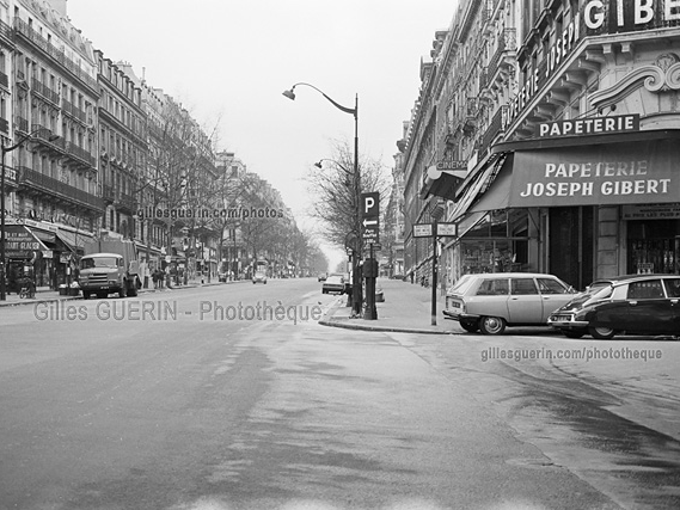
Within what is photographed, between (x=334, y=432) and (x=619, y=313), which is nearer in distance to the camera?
(x=334, y=432)

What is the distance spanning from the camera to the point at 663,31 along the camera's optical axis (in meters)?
22.3

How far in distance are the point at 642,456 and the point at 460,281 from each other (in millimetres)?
14748

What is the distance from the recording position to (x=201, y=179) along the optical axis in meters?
79.5

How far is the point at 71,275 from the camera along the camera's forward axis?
194 feet

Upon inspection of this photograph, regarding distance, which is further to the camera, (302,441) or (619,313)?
(619,313)

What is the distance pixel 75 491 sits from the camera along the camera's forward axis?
5476 millimetres

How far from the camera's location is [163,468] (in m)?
6.10

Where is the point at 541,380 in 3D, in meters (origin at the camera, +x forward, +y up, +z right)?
(11.97, -1.83, 2.94)

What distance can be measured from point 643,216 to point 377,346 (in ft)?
36.4

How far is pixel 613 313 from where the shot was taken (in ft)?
58.5

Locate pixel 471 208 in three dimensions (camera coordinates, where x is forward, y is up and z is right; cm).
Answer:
(2636, 150, 422)

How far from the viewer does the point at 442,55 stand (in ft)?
232

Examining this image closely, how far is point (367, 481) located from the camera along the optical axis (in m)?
5.81

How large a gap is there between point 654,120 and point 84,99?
184 feet

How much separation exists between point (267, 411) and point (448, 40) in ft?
197

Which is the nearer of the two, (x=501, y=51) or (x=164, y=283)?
(x=501, y=51)

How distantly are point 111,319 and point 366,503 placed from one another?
20.1 m

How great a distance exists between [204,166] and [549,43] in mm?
52742

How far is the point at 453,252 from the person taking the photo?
5399cm

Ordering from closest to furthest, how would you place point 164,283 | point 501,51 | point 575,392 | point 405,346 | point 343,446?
point 343,446, point 575,392, point 405,346, point 501,51, point 164,283

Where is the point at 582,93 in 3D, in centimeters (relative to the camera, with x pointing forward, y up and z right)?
(2568, 504, 758)

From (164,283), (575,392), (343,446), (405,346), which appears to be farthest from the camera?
(164,283)
